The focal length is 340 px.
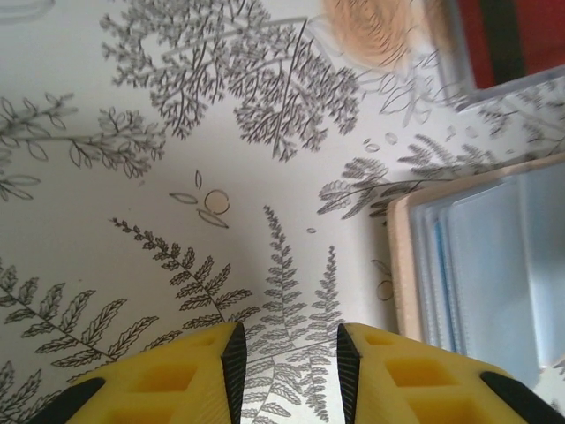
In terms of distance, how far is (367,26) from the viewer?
0.126 metres

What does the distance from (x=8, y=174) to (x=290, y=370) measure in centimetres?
9.7

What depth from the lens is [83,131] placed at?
0.283 ft

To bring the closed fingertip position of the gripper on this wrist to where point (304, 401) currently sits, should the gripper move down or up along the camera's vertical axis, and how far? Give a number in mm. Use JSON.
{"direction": "down", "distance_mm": 30}

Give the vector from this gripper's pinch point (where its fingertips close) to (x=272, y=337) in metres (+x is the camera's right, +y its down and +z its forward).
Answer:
(-0.006, 0.006, 0.017)

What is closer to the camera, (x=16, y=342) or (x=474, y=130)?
(x=16, y=342)

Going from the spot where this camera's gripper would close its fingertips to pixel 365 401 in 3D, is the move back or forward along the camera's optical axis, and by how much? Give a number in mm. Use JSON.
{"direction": "back", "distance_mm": 27}

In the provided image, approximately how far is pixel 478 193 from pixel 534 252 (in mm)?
54

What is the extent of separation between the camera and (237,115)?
0.342ft

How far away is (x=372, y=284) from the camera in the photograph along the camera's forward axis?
5.06 inches

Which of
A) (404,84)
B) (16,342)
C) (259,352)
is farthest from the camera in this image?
(404,84)

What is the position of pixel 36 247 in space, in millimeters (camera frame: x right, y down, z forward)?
(-60, 9, 82)

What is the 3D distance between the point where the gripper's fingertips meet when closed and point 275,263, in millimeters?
25

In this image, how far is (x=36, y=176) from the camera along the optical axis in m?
0.082

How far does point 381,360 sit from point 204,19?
3.96 inches

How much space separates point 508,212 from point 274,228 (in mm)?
100

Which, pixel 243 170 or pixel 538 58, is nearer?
pixel 243 170

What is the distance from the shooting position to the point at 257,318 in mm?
108

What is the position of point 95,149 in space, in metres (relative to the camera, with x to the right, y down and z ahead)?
(-0.049, -0.016, 0.088)

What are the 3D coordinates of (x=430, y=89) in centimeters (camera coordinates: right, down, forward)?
(6.0, -5.0, 14.0)

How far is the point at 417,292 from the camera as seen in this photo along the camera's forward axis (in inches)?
4.97

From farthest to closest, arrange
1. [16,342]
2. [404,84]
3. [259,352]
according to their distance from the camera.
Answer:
1. [404,84]
2. [259,352]
3. [16,342]

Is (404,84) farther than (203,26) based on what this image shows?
Yes

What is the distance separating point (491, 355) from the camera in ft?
0.440

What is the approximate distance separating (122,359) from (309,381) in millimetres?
61

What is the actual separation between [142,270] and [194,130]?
1.64 inches

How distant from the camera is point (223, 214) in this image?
103mm
